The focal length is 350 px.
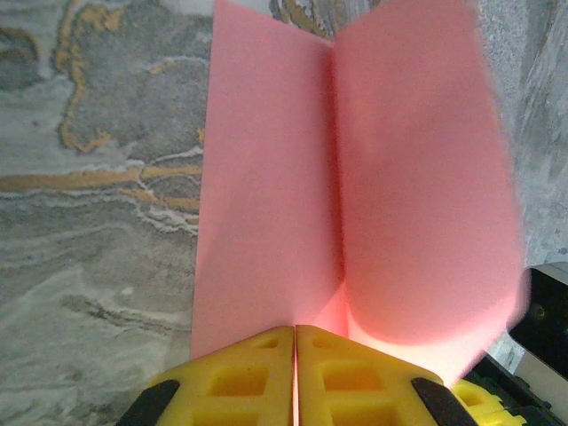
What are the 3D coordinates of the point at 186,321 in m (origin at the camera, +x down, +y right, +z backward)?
(0.021, -0.020, -0.067)

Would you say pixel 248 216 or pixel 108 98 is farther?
pixel 248 216

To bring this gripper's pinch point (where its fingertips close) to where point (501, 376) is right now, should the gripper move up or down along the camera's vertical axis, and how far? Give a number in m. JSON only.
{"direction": "down", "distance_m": 0.048}

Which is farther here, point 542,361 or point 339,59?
point 542,361

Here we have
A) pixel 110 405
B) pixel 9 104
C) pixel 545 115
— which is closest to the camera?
pixel 9 104

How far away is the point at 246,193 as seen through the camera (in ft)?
0.225

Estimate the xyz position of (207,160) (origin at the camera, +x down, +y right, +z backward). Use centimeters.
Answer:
(-0.9, -1.4, -6.0)

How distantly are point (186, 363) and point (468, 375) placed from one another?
6.32 inches

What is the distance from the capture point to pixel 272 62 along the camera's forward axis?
6.3 cm

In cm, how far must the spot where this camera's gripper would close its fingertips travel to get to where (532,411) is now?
13.6

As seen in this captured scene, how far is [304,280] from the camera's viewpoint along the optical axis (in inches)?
3.58

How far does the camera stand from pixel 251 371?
71mm

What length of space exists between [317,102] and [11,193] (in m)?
0.056

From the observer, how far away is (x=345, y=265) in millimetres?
100

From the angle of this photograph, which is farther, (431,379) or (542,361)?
(542,361)

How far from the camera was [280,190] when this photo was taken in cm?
7.5

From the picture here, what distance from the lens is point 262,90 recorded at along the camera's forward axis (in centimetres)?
6.4

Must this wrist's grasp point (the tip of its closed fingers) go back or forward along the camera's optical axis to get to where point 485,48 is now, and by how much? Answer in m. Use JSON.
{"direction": "forward", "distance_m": 0.038}

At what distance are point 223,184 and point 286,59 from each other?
26 mm

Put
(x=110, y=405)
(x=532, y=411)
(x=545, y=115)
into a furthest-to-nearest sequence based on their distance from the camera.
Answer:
(x=545, y=115) → (x=532, y=411) → (x=110, y=405)

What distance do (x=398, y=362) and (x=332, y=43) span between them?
67 millimetres

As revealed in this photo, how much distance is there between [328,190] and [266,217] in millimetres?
21

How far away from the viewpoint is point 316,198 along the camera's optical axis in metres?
0.085

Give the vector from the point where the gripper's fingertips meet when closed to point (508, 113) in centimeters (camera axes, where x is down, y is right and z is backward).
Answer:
(-8.6, 11.1, -8.2)

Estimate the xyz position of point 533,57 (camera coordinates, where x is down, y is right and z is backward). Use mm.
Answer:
(-81, 127, -178)

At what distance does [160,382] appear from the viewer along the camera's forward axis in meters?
0.064

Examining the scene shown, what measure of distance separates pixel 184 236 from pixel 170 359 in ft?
0.084
